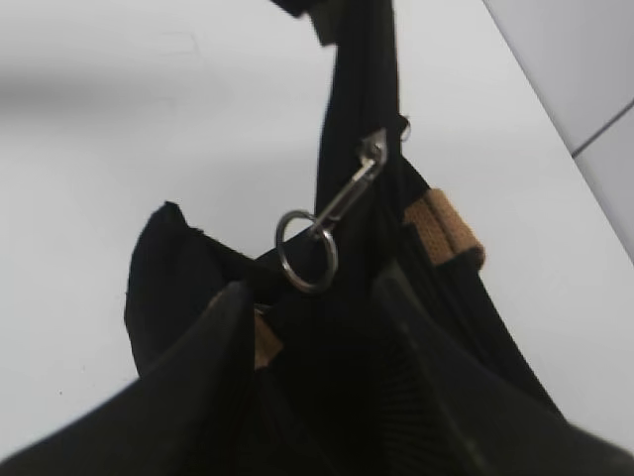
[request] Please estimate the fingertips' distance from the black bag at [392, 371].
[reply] approx 28 mm
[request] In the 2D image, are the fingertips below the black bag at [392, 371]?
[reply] no
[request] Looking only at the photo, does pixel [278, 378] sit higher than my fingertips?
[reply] no
